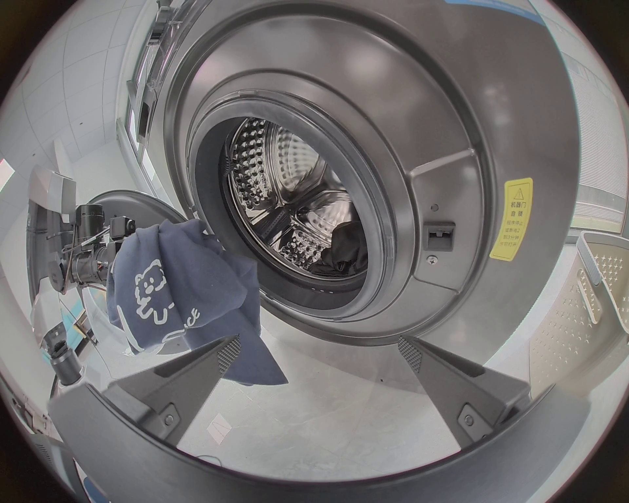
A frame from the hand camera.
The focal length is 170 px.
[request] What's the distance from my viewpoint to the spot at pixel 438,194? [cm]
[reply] Around 8.6 centimeters
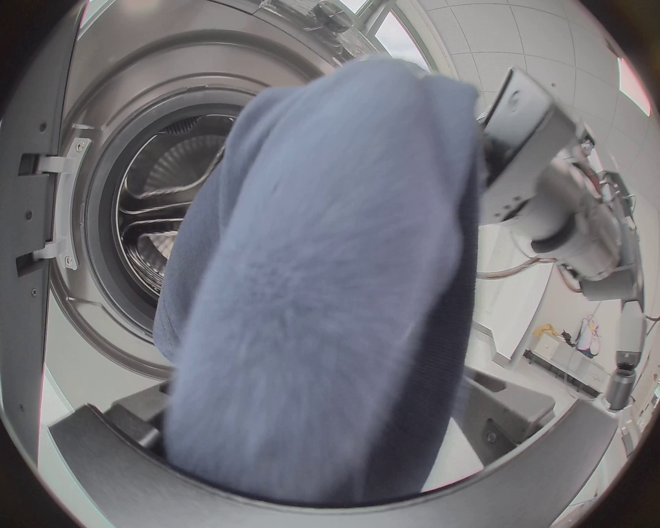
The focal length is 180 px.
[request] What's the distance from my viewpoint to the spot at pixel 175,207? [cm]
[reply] Around 32.5 centimeters
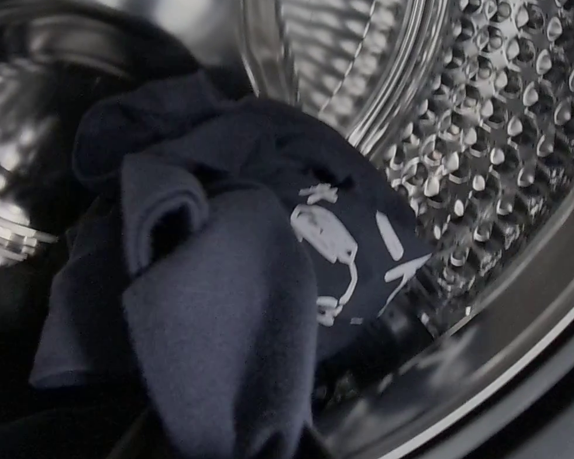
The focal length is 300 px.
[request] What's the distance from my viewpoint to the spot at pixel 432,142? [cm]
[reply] Around 27.3 centimeters
